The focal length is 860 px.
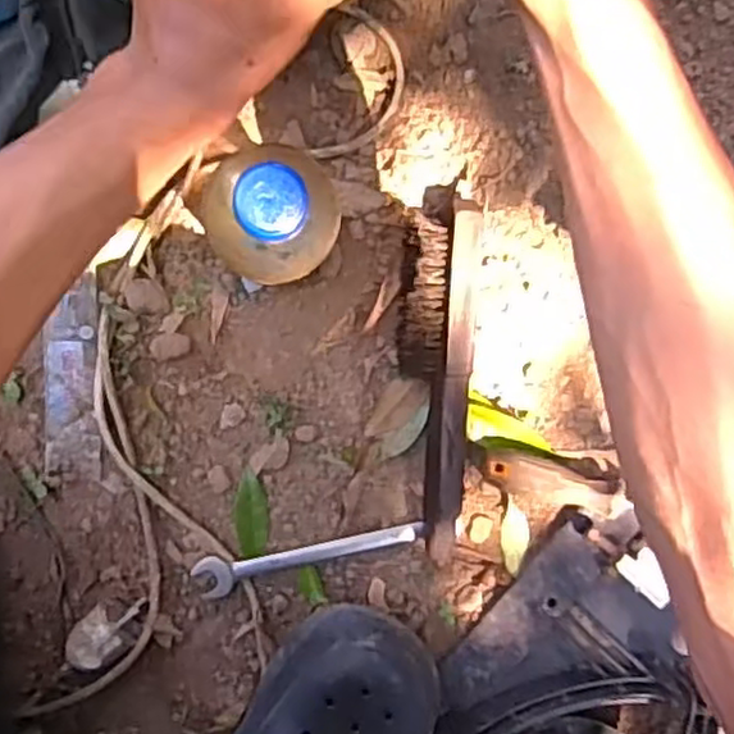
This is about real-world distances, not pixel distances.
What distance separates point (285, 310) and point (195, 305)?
0.198 feet

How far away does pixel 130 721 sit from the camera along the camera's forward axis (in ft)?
1.952

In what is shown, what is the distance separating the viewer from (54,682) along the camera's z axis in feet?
1.904

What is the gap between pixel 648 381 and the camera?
10.95 inches

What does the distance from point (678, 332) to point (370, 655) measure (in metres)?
0.342

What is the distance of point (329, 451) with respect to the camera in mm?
596

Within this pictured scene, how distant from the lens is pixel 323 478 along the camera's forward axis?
23.53 inches

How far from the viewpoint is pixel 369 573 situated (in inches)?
23.91

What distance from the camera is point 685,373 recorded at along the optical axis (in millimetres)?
268

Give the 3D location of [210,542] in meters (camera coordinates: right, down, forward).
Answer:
(-0.108, 0.121, 0.591)

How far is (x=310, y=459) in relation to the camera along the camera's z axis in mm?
595

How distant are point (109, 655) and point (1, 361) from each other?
332 mm

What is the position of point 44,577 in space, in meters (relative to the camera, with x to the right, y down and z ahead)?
(-0.218, 0.142, 0.580)

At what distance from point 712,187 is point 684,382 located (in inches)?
2.42

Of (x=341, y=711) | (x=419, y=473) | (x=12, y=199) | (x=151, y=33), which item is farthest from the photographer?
(x=419, y=473)

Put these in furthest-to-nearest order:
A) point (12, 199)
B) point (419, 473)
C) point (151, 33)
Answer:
point (419, 473), point (151, 33), point (12, 199)

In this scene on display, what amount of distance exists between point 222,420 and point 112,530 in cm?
10.5

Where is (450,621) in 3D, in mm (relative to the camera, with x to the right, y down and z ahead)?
(60, 182, 615)

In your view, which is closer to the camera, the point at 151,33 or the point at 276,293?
the point at 151,33

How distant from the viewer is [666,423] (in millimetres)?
276

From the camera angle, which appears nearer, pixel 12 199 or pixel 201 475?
pixel 12 199

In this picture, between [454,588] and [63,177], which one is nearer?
[63,177]

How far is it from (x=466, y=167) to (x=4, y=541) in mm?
400
